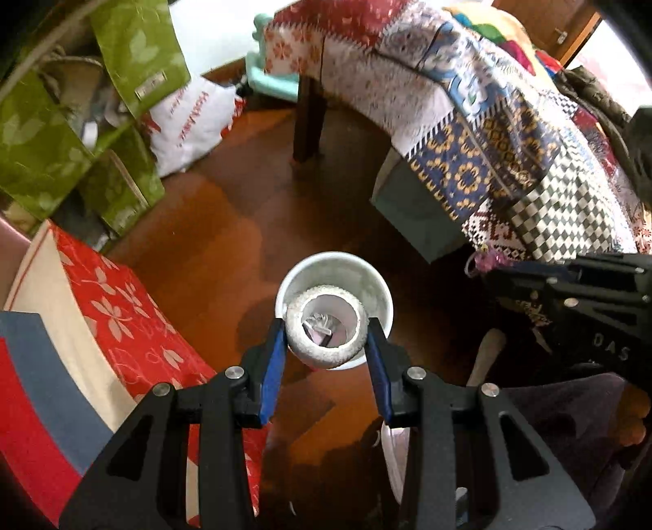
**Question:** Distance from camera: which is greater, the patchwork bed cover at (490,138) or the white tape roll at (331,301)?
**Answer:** the patchwork bed cover

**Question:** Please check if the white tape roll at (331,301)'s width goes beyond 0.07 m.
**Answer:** no

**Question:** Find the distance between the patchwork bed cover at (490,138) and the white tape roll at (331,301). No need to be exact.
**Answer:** around 32 cm

